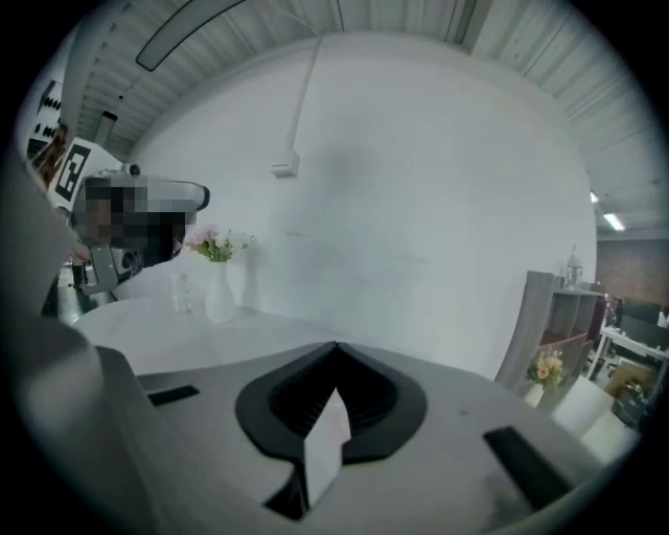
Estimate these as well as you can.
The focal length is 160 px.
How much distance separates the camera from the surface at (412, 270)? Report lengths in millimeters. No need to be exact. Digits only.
504

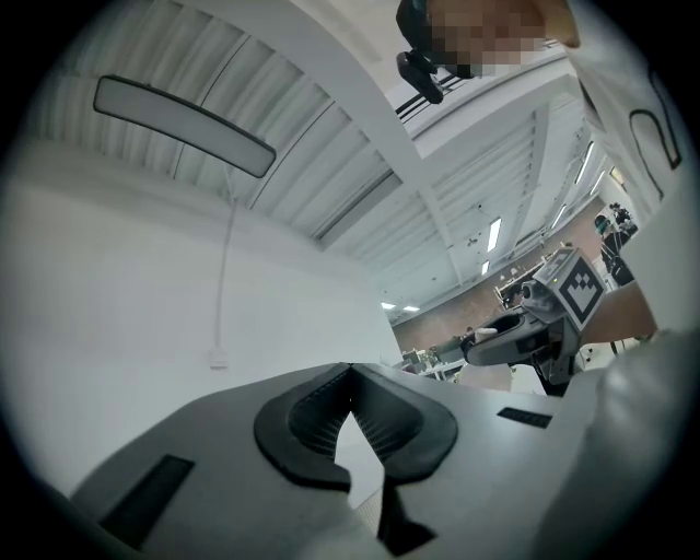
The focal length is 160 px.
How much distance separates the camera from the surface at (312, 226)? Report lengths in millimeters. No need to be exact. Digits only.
1831

